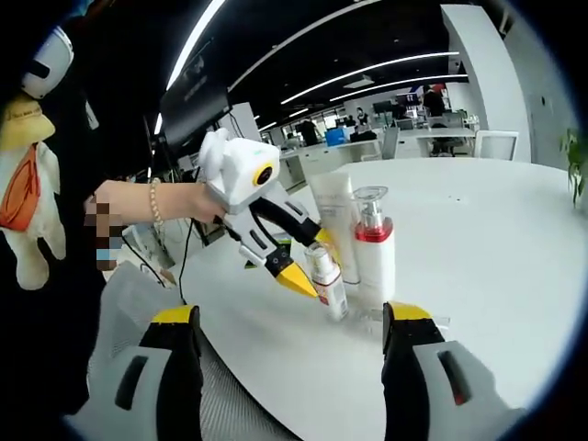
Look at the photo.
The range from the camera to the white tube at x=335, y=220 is 232 mm.
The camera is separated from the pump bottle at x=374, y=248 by 189 mm.
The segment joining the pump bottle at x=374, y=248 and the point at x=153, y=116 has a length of 4341 mm.
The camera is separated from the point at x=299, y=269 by 202 mm.
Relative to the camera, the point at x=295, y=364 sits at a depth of 196 mm.
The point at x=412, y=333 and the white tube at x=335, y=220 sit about 176 mm from each other.
